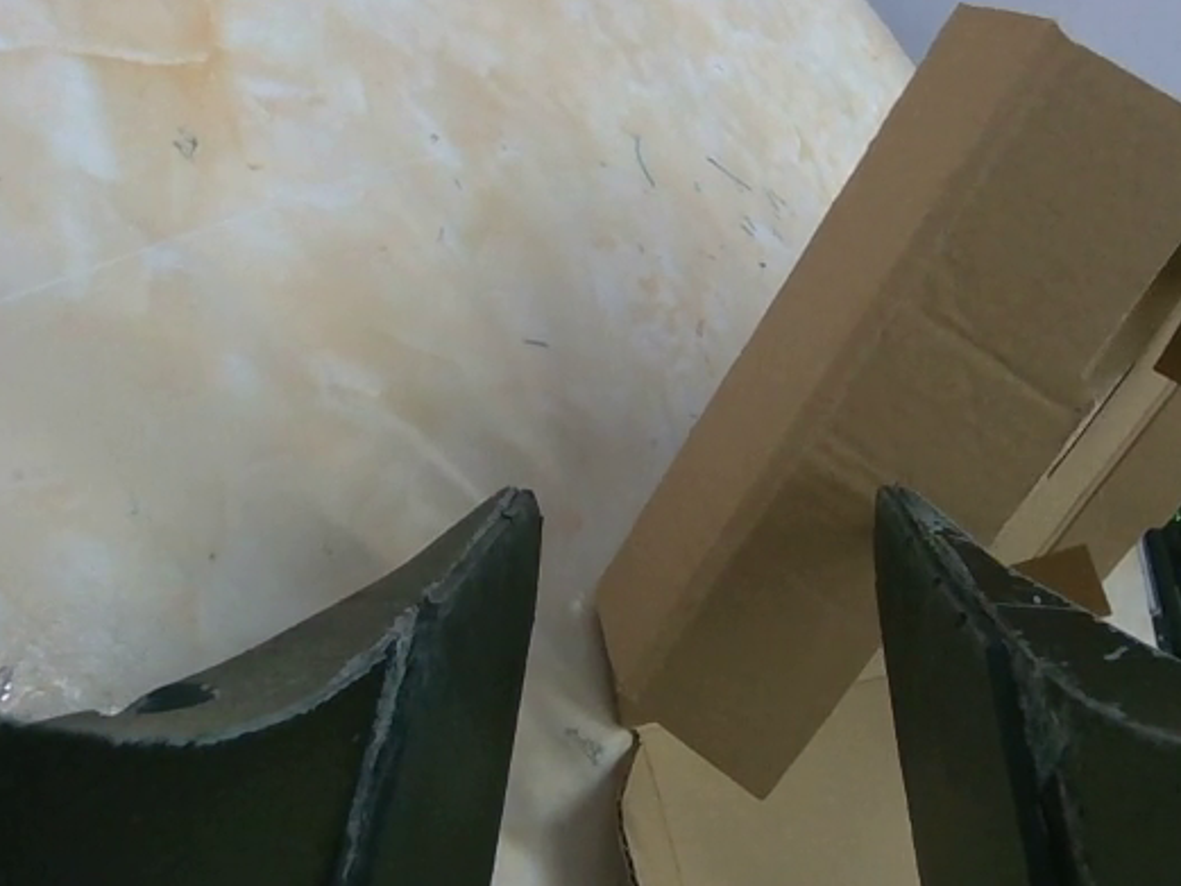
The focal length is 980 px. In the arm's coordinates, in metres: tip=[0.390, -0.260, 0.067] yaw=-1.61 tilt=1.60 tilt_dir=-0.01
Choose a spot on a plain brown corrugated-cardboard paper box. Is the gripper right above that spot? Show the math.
Plain brown corrugated-cardboard paper box: at (930, 365)
Where the gripper would land: (494, 638)
Gap right in the picture ≈ 0.018 m
Gap up in the picture ≈ 0.020 m
Picture right, in the arm's axes = (cos(yaw), sin(yaw)) = (cos(-1.61), sin(-1.61)) = (-0.039, -0.999)
Picture up, in the arm's axes = (-sin(yaw), cos(yaw)) = (0.999, -0.039)
Move = gap right × picture right + gap up × picture up = 0.018 × (-0.039, -0.999) + 0.020 × (0.999, -0.039) = (0.019, -0.019) m
New position = tip + move = (0.390, -0.260) + (0.019, -0.019) = (0.409, -0.279) m
Distance to move = √(0.019² + (-0.019)²) = 0.027 m
Lined up (within 0.02 m)? 0.027 ≥ 0.02, so no
